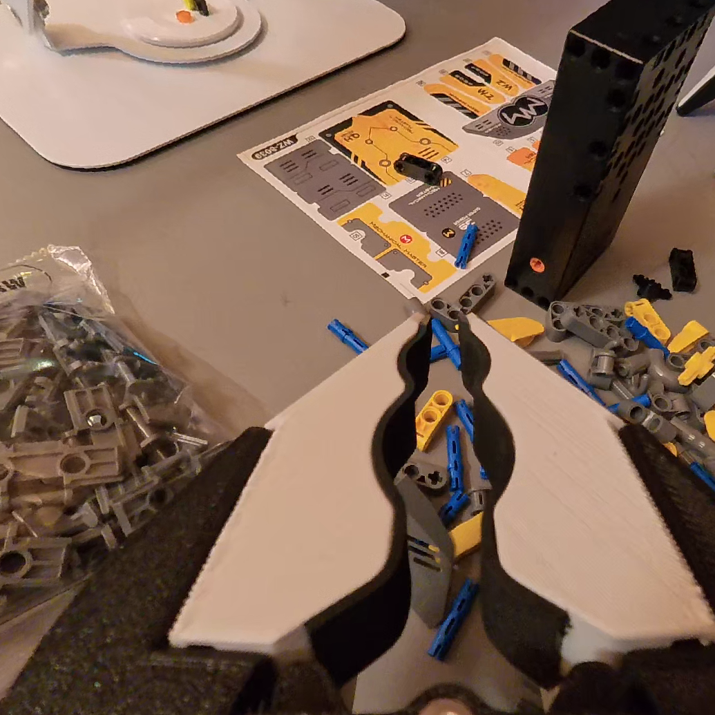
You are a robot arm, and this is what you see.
<question>How much further away from here is the spot at pixel (x=553, y=177) than the spot at pixel (x=401, y=599), in centimeters? Tell me briefly.</question>
<answer>Close to 10.7 centimeters.</answer>
<question>How much further away from here is the spot at pixel (x=506, y=23) than the spot at pixel (x=698, y=363), in centimeters? Tell me briefly.</question>
<answer>Close to 17.8 centimeters.</answer>
<question>How much further away from here is the spot at pixel (x=272, y=121) than the spot at pixel (x=321, y=665), in centimeters? Tell me briefly.</question>
<answer>Close to 24.1 centimeters.</answer>
